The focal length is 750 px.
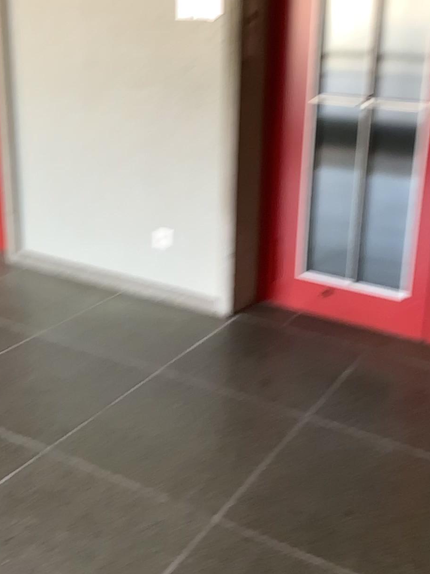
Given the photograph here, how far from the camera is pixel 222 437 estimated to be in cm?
270

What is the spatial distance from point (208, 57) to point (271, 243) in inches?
38.3

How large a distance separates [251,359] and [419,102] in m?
1.32

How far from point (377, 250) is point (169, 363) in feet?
3.65

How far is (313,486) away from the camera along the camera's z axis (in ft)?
8.04

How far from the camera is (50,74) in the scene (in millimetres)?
3921

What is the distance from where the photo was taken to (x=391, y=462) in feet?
8.48

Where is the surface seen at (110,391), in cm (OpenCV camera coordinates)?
(-41, 41, 298)

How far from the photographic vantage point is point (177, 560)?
2121mm

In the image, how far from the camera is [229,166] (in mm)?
3530

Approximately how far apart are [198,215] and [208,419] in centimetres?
122

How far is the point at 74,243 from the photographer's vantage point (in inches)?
165

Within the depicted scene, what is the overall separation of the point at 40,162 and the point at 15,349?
1284mm

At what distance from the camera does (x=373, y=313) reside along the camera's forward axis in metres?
3.61

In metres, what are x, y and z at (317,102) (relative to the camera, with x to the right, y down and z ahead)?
(0.48, -0.86, 3.45)

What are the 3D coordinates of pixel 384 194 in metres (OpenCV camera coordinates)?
(0.77, -0.42, 3.40)

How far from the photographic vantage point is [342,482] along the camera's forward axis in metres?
2.47
